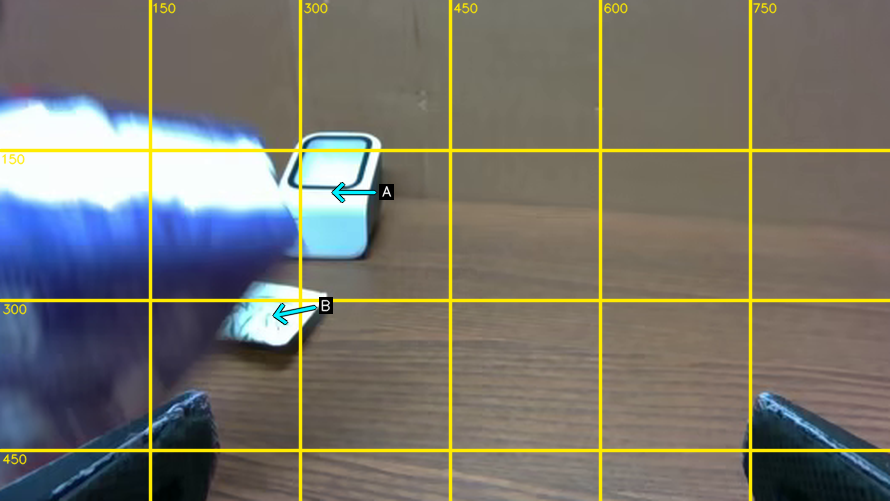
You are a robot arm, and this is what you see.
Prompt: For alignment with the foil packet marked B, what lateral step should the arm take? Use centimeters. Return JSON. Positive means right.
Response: {"right_cm": -14.8}

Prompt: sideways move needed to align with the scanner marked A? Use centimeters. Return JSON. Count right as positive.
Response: {"right_cm": -13.7}

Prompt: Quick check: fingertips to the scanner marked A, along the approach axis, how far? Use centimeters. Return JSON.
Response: {"answer_cm": 40.6}

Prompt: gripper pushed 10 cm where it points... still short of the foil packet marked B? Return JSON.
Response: {"answer": true}

